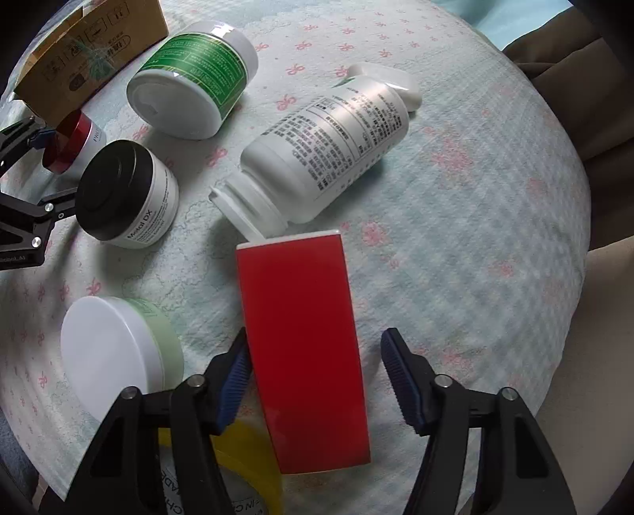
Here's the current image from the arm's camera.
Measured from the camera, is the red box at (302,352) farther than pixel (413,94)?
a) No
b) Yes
a

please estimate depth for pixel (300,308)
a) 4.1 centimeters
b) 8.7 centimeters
b

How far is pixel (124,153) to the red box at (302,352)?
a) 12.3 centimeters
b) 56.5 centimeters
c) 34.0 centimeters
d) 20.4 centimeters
a

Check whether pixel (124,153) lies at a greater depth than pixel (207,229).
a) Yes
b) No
b

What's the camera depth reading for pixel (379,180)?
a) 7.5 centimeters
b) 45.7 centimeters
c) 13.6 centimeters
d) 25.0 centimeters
c

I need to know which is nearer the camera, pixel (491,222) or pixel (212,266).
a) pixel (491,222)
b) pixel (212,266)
b

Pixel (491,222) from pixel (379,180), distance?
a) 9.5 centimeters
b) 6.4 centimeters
a

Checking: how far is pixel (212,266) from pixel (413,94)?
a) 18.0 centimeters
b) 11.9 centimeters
a

